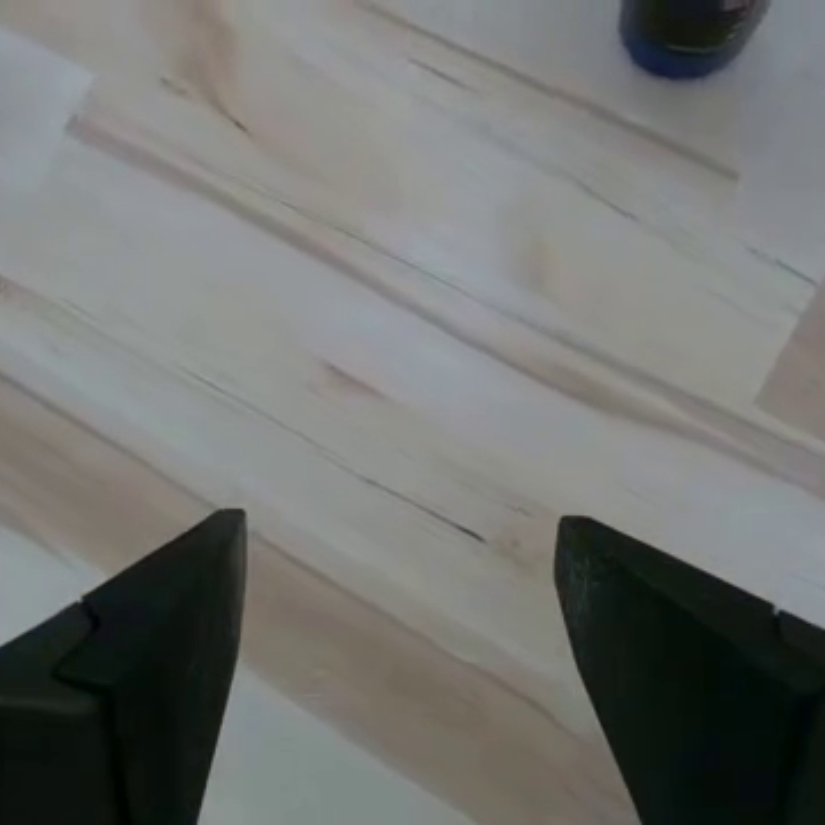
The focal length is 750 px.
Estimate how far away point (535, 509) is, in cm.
19.9
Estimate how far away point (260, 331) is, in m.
0.218
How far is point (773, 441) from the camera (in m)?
0.189
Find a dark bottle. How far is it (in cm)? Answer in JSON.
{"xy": [684, 35], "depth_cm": 18.1}
